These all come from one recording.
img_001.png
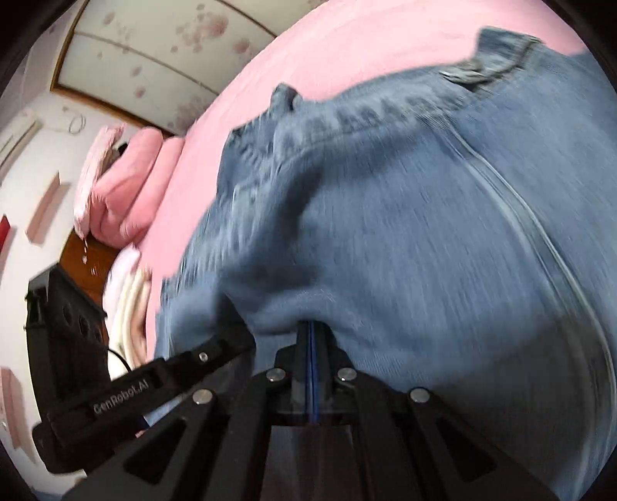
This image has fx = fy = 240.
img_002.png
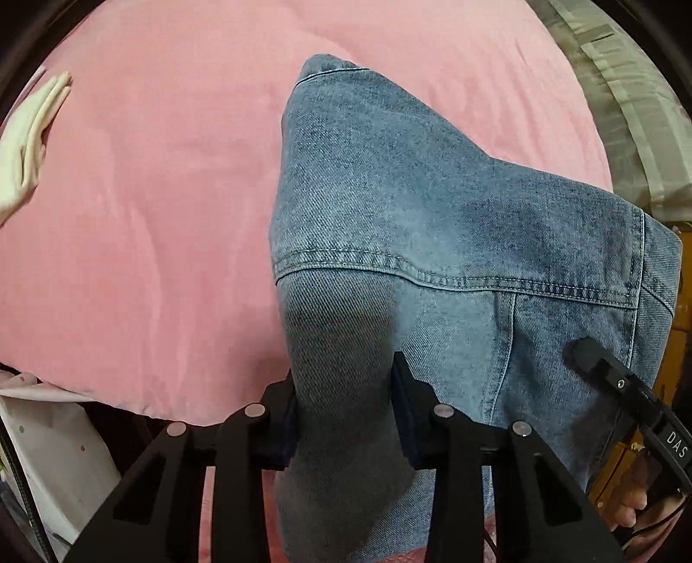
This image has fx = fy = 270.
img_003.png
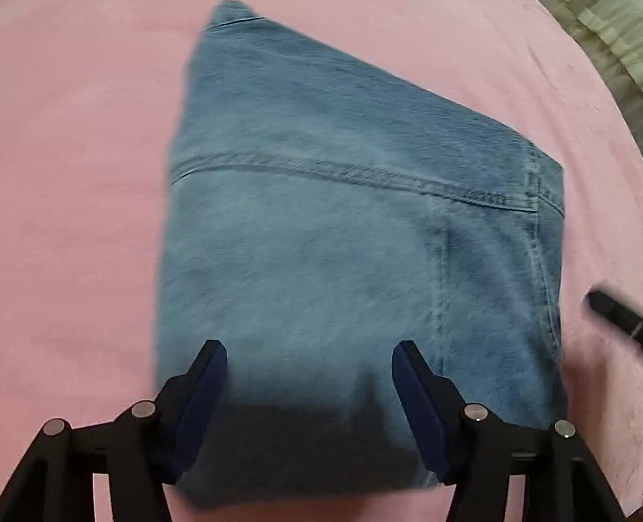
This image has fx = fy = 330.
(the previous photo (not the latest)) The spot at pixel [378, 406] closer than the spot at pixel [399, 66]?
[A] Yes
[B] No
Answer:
A
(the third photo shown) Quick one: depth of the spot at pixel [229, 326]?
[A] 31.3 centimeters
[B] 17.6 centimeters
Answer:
B
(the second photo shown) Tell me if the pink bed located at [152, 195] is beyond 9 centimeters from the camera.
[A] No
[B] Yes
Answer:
B
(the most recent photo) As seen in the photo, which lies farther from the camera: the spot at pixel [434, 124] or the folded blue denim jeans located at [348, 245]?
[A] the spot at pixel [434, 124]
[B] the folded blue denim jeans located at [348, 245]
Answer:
A
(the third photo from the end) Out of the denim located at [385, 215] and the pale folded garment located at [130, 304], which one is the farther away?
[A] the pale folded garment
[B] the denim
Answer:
A
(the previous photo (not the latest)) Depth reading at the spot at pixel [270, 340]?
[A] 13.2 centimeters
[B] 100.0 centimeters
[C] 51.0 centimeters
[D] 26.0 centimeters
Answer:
D
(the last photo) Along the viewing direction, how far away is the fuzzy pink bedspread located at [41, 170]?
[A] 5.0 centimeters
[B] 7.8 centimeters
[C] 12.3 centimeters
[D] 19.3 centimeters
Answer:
D
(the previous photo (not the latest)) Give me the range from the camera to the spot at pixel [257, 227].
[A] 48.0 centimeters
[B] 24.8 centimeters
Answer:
B
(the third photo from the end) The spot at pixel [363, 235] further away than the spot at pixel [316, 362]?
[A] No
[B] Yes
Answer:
B
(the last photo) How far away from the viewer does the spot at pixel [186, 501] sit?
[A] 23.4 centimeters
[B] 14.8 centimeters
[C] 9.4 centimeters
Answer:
B
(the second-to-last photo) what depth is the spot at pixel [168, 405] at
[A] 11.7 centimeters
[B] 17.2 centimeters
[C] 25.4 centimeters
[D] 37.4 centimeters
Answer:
C
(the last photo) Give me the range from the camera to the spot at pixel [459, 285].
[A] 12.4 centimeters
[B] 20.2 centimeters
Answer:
B
